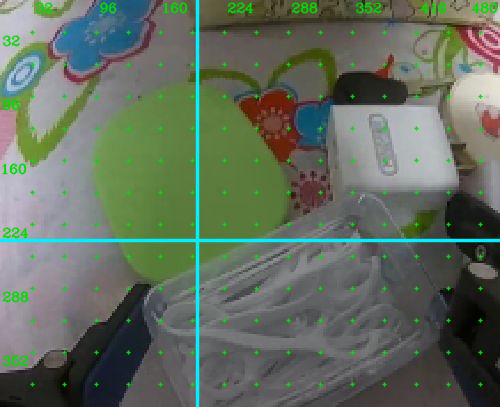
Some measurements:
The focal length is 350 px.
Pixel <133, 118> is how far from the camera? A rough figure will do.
Approximately 156 millimetres

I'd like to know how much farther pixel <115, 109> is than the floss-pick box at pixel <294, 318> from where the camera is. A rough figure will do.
Approximately 62 millimetres

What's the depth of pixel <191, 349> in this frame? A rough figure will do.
Approximately 105 millimetres

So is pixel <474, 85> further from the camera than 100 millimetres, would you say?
Yep

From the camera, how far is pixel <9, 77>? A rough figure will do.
Approximately 193 millimetres

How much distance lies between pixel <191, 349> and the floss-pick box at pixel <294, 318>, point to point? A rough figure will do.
Approximately 35 millimetres

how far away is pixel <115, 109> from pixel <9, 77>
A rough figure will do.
Approximately 111 millimetres

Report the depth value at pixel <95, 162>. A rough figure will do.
Approximately 149 millimetres

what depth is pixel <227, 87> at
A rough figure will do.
Approximately 168 millimetres

